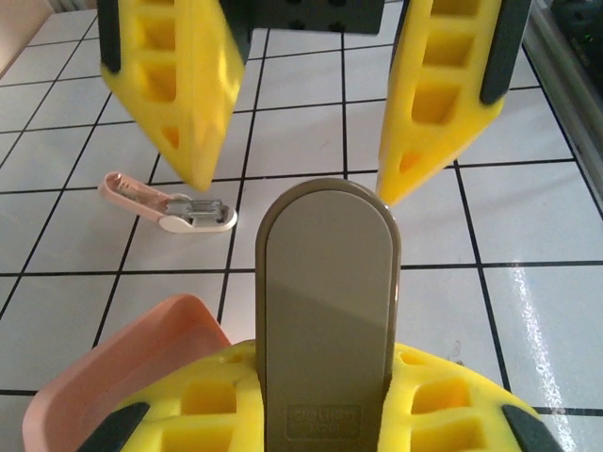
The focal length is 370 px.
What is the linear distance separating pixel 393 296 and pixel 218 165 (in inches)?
13.23

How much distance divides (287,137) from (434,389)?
1.131 feet

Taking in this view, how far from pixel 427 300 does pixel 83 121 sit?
446mm

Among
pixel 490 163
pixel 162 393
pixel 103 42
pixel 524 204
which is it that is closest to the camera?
pixel 162 393

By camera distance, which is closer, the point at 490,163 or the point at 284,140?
the point at 490,163

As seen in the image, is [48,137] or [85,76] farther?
[85,76]

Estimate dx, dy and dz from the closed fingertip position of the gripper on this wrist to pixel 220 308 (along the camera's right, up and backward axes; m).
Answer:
(-0.064, -0.030, -0.202)

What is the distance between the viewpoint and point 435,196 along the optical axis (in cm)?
32.3

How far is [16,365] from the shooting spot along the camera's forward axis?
29.4 centimetres

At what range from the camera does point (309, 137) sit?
0.385m

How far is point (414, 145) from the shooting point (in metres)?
0.094

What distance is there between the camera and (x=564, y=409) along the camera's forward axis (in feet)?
0.741

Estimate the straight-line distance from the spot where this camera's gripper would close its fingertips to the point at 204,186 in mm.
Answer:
59

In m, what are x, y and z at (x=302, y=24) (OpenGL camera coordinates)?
(0.001, 0.080, -0.144)

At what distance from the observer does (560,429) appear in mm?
221

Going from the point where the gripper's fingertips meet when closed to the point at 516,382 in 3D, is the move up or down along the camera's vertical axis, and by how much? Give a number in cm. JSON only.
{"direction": "down", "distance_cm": 6.5}

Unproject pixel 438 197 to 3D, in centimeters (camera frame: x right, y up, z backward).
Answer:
(12.0, 2.7, -32.2)

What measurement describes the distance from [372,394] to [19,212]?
0.444 metres

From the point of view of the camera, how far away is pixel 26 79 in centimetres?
53.2

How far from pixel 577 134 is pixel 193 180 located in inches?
14.66

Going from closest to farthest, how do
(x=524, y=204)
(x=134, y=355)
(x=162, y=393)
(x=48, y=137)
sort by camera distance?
(x=162, y=393) → (x=134, y=355) → (x=524, y=204) → (x=48, y=137)

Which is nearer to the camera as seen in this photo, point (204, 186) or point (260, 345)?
point (260, 345)

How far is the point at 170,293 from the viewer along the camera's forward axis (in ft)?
1.017

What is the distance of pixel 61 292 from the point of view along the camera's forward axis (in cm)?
32.6

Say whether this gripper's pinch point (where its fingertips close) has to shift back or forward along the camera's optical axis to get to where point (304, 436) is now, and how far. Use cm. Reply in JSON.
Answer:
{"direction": "back", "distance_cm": 2.4}

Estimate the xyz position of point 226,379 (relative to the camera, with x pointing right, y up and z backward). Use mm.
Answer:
(-14, -29, -72)

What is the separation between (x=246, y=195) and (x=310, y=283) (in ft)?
0.957
